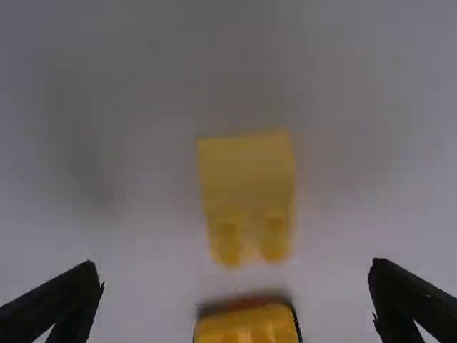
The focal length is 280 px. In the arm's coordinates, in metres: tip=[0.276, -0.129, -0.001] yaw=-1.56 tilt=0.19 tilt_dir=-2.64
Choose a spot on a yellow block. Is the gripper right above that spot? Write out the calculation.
Yellow block: at (246, 193)
Spot straight below the gripper: (229, 213)
Offset right in the image ≈ 0.006 m
Offset up in the image ≈ 0.016 m
Image right, in the arm's axes = (cos(yaw), sin(yaw)) = (cos(-1.56), sin(-1.56)) = (0.011, -1.000)
Image up, in the arm's axes = (-sin(yaw), cos(yaw)) = (1.000, 0.011)
Move = offset right × image right + offset up × image up = 0.006 × (0.011, -1.000) + 0.016 × (1.000, 0.011) = (0.016, -0.006) m
New position = tip + move = (0.276, -0.129) + (0.016, -0.006) = (0.292, -0.135) m
Distance to move = √(0.016² + (-0.006)²) = 0.017 m
Lined up (within 0.02 m)? 0.017 < 0.02, so yes
